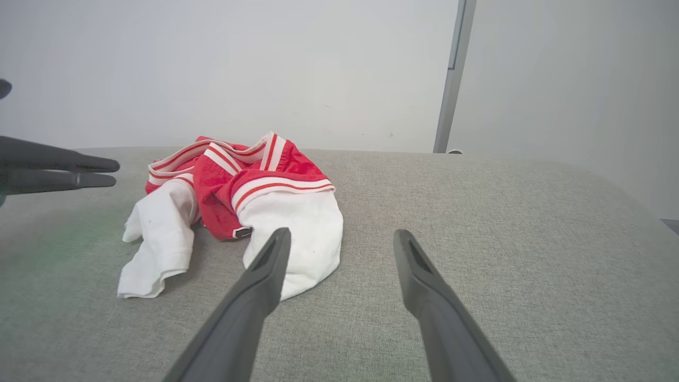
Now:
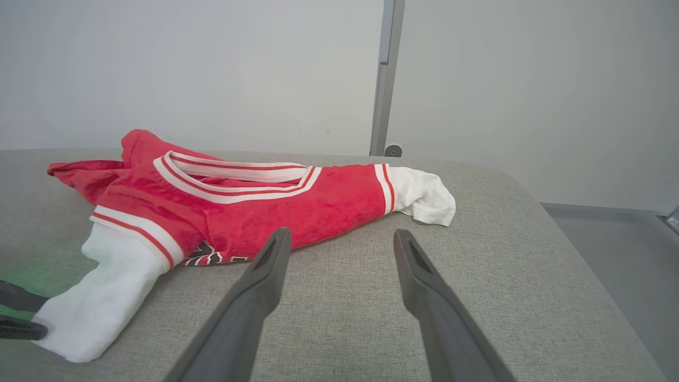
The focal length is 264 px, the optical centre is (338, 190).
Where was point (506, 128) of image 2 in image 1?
[579, 133]
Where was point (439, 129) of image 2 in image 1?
[505, 134]
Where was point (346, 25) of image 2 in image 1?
[416, 31]
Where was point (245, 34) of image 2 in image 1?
[319, 43]
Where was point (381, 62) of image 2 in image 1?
[448, 68]
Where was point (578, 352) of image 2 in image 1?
out of view
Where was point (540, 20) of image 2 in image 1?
[614, 21]
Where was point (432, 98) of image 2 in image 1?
[499, 102]
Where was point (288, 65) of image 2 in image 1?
[357, 71]
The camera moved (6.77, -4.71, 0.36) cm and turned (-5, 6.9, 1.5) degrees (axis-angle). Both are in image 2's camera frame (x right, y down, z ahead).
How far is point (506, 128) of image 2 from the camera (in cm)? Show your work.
In image 1: (579, 133)
Lens distortion: too large to triangulate
Depth ≈ 63.2 cm
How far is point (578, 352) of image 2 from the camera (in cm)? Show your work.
In image 1: out of view, so can't triangulate
Depth ≈ 19.9 cm
